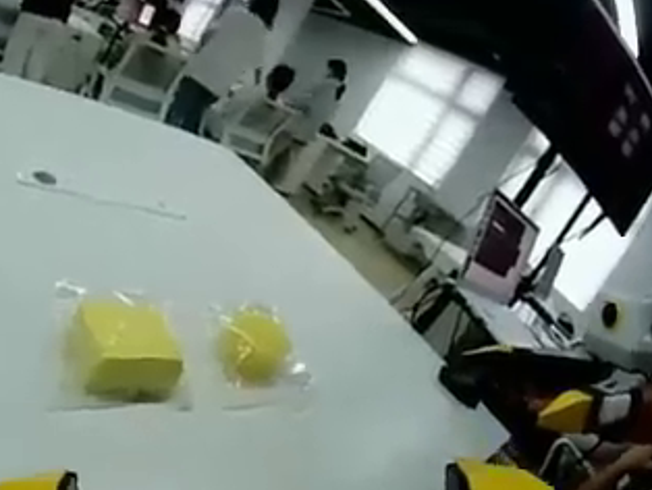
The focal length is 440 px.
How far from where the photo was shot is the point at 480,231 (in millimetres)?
996

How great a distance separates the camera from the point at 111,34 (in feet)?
9.243

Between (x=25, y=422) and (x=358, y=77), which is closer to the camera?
(x=25, y=422)

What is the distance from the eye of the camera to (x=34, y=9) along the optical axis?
2045 millimetres

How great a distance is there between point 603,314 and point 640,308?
1.52 inches

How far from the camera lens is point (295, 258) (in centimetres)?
87.5

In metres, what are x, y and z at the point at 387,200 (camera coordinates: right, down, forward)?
(0.766, -0.554, 5.427)

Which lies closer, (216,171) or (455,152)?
(216,171)

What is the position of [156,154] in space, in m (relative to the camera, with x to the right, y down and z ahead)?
(-0.381, -0.212, 0.940)

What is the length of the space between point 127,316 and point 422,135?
554.6 centimetres

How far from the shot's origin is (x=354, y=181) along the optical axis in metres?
5.192

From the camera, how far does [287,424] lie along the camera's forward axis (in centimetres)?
43.0

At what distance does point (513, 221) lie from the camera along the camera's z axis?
1.073 metres

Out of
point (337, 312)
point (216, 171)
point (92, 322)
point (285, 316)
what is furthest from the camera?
point (216, 171)

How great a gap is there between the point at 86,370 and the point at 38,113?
0.714m

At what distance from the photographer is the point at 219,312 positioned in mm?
539

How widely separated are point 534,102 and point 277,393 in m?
0.771

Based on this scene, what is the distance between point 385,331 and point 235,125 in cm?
278.4

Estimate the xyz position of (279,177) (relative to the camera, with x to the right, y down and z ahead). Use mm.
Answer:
(-472, -695, 4476)

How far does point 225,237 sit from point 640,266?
4667 mm

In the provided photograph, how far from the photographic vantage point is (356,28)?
20.834 feet

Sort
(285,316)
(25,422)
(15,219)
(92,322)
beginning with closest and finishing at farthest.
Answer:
(25,422), (92,322), (15,219), (285,316)

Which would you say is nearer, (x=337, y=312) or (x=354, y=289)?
(x=337, y=312)
